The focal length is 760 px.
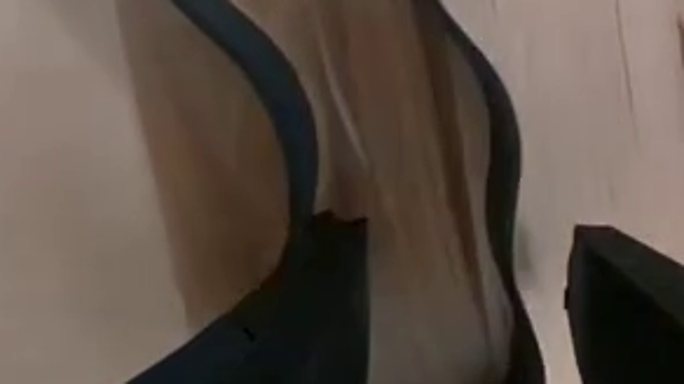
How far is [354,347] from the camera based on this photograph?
0.302ft

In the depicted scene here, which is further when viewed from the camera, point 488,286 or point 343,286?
point 488,286

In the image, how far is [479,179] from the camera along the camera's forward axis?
0.110 m

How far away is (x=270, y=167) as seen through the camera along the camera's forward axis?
111 millimetres

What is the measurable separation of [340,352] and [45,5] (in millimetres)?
64

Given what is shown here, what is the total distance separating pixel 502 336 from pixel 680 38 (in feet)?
0.169

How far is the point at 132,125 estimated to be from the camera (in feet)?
0.365

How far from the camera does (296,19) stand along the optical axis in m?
0.105

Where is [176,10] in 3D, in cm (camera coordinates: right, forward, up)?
(-2.3, 10.6, 2.5)

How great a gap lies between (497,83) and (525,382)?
0.153 feet

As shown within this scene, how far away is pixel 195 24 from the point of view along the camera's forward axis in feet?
0.347

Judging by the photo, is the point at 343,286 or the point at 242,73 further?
the point at 242,73

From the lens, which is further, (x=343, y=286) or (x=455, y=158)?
(x=455, y=158)

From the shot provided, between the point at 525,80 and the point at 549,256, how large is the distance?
0.027 meters

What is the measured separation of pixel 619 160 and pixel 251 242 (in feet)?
0.182

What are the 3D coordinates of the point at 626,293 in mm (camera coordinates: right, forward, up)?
(31, 81, -11)

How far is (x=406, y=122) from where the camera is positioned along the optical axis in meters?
0.108

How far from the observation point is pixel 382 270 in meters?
0.114

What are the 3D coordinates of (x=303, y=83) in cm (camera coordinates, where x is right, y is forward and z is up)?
(-0.5, 10.7, 1.5)

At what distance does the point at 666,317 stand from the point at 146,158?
7.4cm

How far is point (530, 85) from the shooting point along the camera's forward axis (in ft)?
0.351
